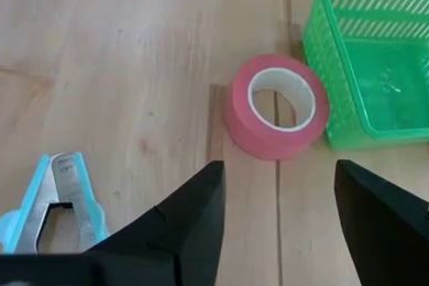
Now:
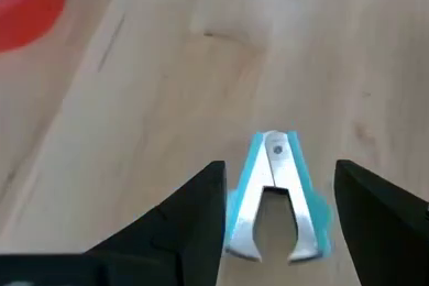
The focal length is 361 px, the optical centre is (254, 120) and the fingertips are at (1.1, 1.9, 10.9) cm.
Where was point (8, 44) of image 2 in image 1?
out of view
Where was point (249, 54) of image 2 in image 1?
[38, 85]
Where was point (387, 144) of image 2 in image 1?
[167, 153]
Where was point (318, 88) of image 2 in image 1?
[105, 112]
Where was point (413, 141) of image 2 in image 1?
[188, 148]
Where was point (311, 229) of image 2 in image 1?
[93, 236]
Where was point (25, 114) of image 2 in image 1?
out of view
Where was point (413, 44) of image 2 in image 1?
[187, 69]
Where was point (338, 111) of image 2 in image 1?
[124, 130]
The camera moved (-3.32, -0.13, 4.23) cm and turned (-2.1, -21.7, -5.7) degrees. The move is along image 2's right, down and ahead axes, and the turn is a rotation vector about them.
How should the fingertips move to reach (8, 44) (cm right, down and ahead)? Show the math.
Match in image 1: out of view, so can't triangulate
Depth ≈ 18.0 cm
Right of the camera = (x - centre x) * depth / focal length = (8 - 254) * 18.0 / 361 = -12.3 cm
Down from the camera = (y - centre y) * depth / focal length = (44 - 120) * 18.0 / 361 = -3.8 cm
Offset = (right, down, depth) - fingertips = (-12.3, -3.8, 18.0) - (1.1, 1.9, 10.9) = (-13.4, -5.7, 7.1) cm
Is that point where the fingertips would close? no
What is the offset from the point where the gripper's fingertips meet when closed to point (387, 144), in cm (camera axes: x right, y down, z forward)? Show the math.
Match in image 1: (167, 153)
Lens distortion: small
With the camera's turn undone = (167, 153) rotated by (2.1, 21.7, 5.7) degrees = (303, 137)
Disparity in x = 303 - 387 = -84 px
Pixels from centre = 303 - 254 = 49 px
Depth = (focal length * move right - pixels from centre * move ahead) / disparity = (361 * (-3.32) - 49 * 4.23) / (-84) = (-1198.52 - 207.27) / (-84) = -1405.79 / (-84) = 16.7 cm
Right of the camera = (x - centre x) * depth / focal length = (387 - 254) * 16.7 / 361 = 6.2 cm
Down from the camera = (y - centre y) * depth / focal length = (144 - 120) * 16.7 / 361 = 1.1 cm
Offset = (right, down, depth) - fingertips = (6.2, 1.1, 16.7) - (1.1, 1.9, 10.9) = (5.1, -0.8, 5.8) cm
Is that point where the fingertips would close? no
